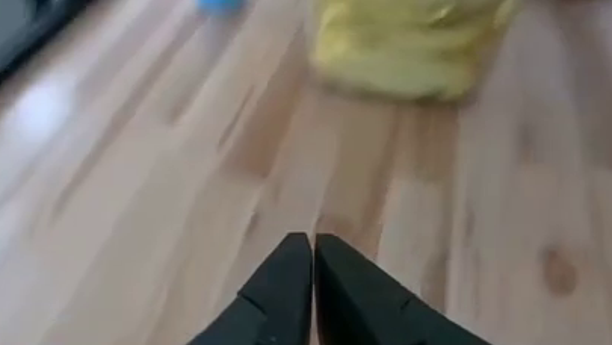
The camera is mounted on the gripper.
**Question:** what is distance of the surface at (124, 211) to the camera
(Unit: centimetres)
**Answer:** 34.1 centimetres, roughly.

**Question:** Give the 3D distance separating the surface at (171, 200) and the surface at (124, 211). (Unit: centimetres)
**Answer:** That's roughly 3.4 centimetres.

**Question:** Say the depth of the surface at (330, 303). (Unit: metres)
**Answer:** Somewhere near 0.086 metres.

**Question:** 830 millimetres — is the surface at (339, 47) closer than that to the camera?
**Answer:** Yes.

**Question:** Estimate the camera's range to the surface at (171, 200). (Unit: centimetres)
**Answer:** That's 34.9 centimetres.

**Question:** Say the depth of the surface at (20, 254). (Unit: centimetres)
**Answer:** 31.4 centimetres.

